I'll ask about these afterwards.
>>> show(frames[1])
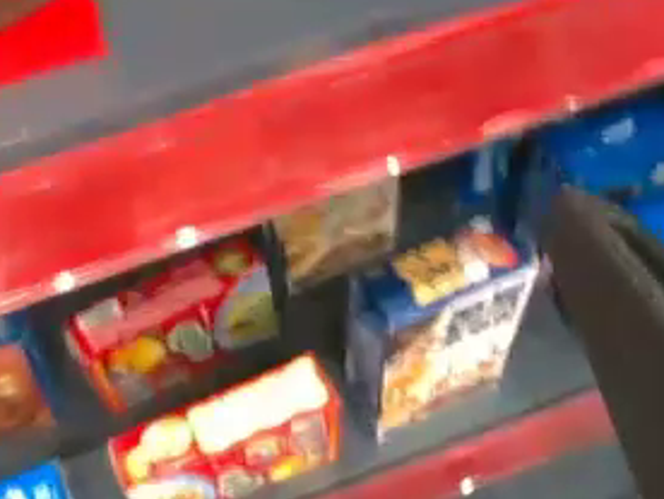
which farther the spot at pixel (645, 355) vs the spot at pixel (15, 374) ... spot at pixel (15, 374)
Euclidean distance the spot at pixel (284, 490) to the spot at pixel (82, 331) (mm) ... 174
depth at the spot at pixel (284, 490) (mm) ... 531
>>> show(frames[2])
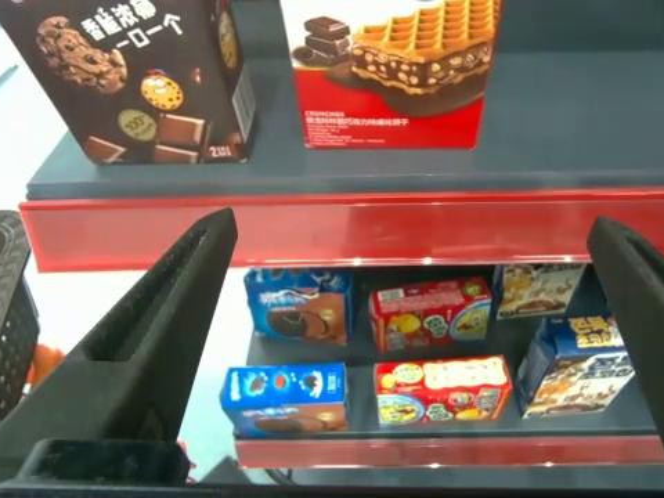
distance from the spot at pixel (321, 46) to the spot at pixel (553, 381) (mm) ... 401
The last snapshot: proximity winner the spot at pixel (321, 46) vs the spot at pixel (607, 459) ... spot at pixel (321, 46)
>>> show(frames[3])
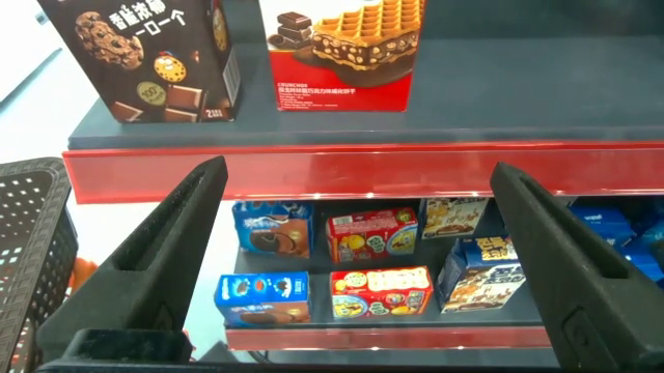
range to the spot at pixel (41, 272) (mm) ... 242
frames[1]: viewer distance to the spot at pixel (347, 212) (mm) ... 599
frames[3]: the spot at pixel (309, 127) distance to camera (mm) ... 232
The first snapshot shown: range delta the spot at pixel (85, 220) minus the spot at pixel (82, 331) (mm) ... -309
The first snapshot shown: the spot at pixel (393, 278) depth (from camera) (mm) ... 469
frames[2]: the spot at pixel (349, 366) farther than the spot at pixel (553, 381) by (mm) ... 141
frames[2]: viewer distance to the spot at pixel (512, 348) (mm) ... 568
